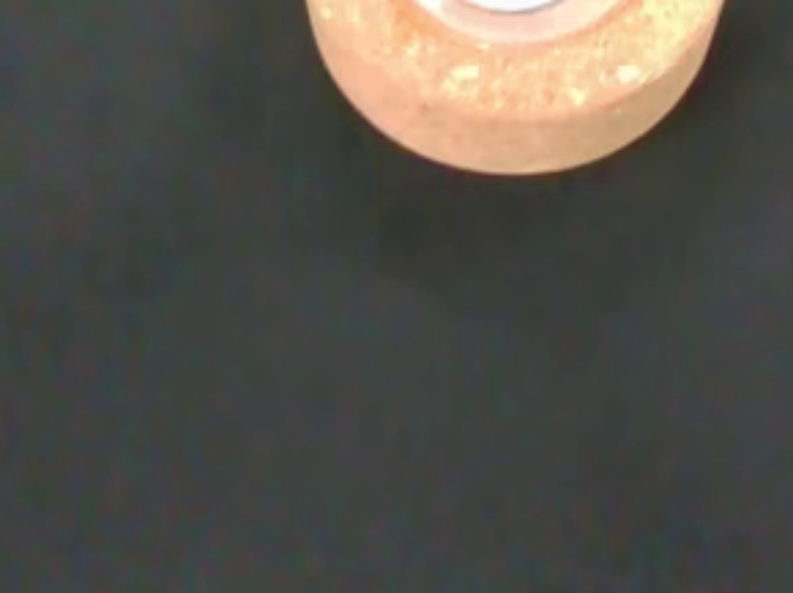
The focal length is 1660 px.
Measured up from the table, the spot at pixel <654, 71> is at three centimetres.
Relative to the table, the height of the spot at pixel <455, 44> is three centimetres.
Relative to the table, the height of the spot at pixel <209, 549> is zero centimetres.
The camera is twenty-nine centimetres above the table.
